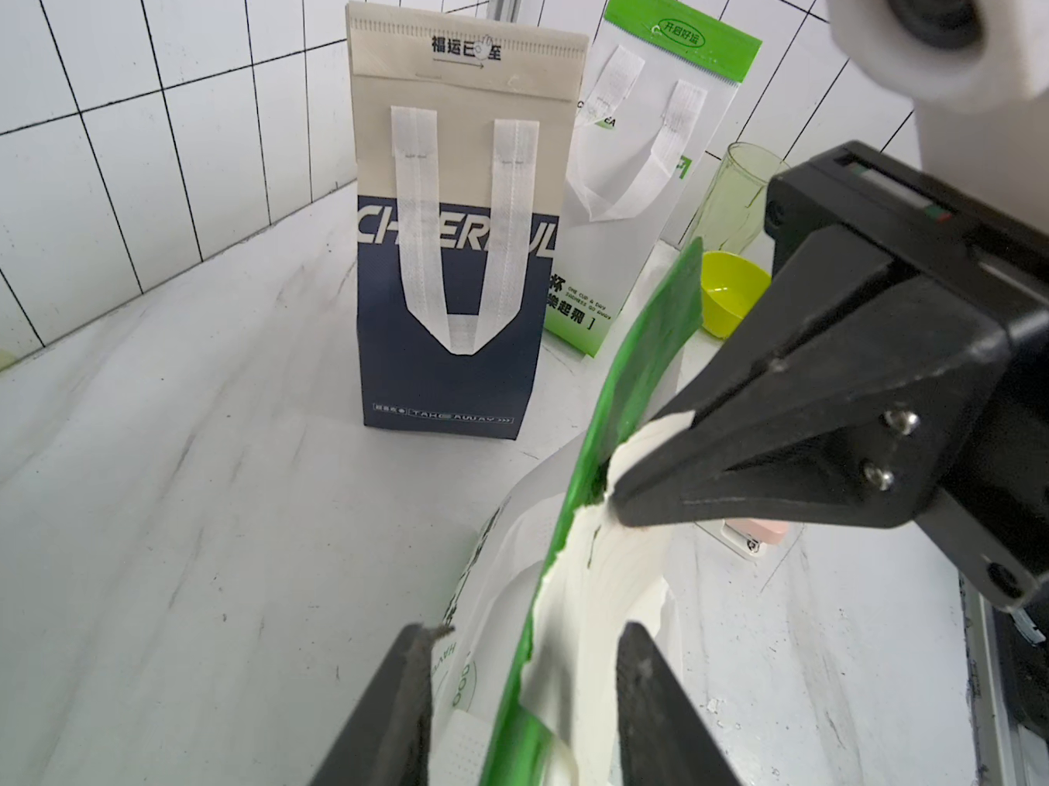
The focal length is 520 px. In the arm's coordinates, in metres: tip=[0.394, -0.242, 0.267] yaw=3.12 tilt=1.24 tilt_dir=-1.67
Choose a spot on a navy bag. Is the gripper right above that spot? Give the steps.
Navy bag: pixel (453, 245)
Going straight down, the gripper lands at: (513, 646)
Offset right in the image: about -0.015 m
Offset up in the image: about 0.231 m
Image right, in the arm's axes = (cos(yaw), sin(yaw)) = (cos(3.12), sin(3.12)) = (-1.000, 0.022)
Image up, in the arm's axes = (-sin(yaw), cos(yaw)) = (-0.022, -1.000)
Move = offset right * image right + offset up * image up = -0.015 * (-1.000, 0.022) + 0.231 * (-0.022, -1.000) = (0.010, -0.231) m
Target = tip + move = (0.394, -0.242) + (0.010, -0.231) = (0.404, -0.473) m
Length of the move = sqrt(0.010^2 + (-0.231)^2) = 0.231 m
Lined up (within 0.02 m)? 0.231 >= 0.02, so no
